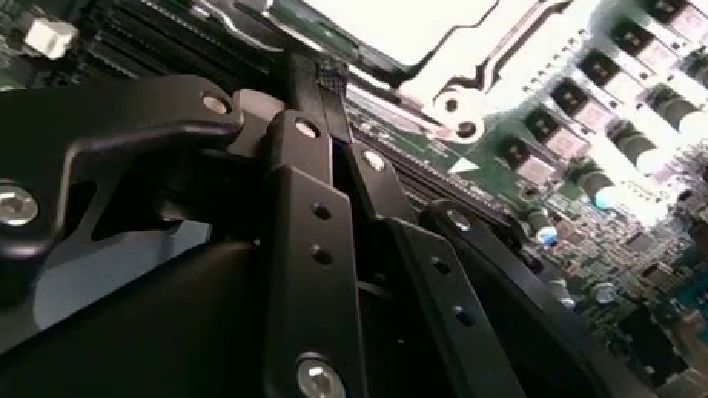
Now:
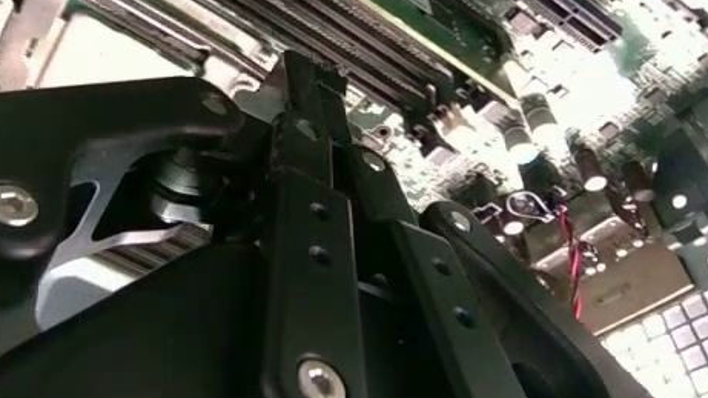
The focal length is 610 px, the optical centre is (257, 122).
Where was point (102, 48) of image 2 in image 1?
out of view
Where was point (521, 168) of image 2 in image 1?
out of view
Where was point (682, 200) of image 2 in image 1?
out of view
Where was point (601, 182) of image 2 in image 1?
out of view
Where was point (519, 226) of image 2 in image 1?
out of view
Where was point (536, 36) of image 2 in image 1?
out of view
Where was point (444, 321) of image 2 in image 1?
on the gripper
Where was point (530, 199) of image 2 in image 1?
out of view
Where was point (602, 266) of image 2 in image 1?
out of view
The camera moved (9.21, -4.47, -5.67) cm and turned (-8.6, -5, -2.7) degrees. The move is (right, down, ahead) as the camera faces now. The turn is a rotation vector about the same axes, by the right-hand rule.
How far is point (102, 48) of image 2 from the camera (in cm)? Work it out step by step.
In image 1: out of view, so can't triangulate
Depth by eye ≈ 17.3 cm
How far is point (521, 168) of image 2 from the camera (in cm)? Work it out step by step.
In image 1: out of view, so can't triangulate
Depth by eye ≈ 19.3 cm
